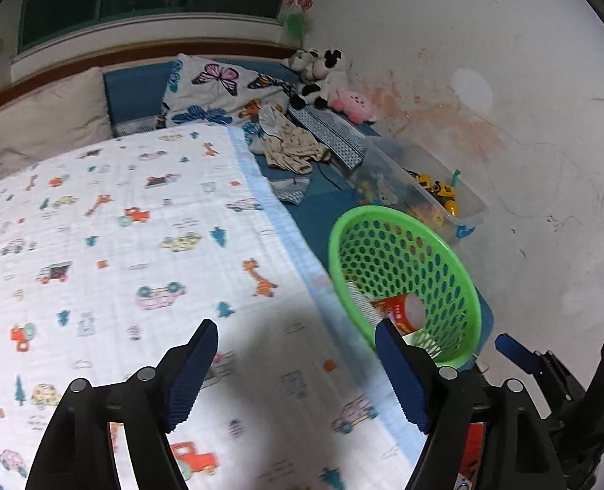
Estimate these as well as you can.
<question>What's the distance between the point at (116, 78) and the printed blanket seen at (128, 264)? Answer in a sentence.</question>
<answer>Measured in 3D, the distance from the point at (116, 78) to the printed blanket seen at (128, 264) is 109.6 centimeters.</answer>
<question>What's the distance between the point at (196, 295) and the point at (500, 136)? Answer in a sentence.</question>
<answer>Measured in 3D, the distance from the point at (196, 295) to the point at (500, 136) is 98.3 centimeters.</answer>
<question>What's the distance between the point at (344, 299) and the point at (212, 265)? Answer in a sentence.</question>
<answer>Measured in 3D, the distance from the point at (344, 299) to the point at (212, 265) is 14.7 centimeters.</answer>
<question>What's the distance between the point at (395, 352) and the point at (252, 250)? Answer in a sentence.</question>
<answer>Measured in 3D, the distance from the point at (395, 352) to the point at (252, 250) is 23.2 centimeters.</answer>
